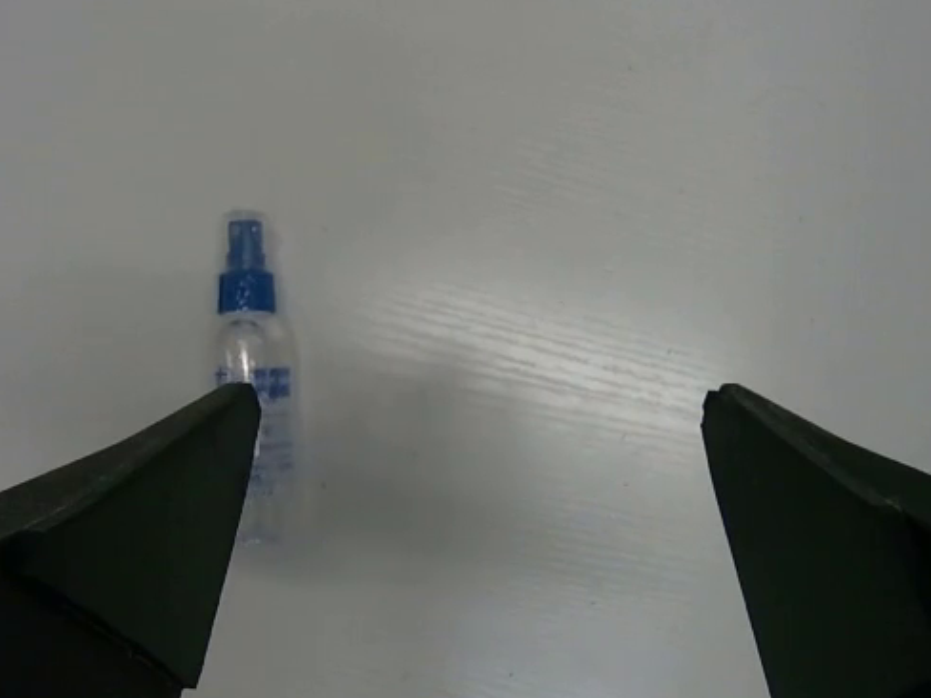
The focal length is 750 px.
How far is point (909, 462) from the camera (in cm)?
33.2
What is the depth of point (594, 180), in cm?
33.5
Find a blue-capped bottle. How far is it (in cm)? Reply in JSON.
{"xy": [256, 349], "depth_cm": 29.5}
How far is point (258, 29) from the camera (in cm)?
33.1
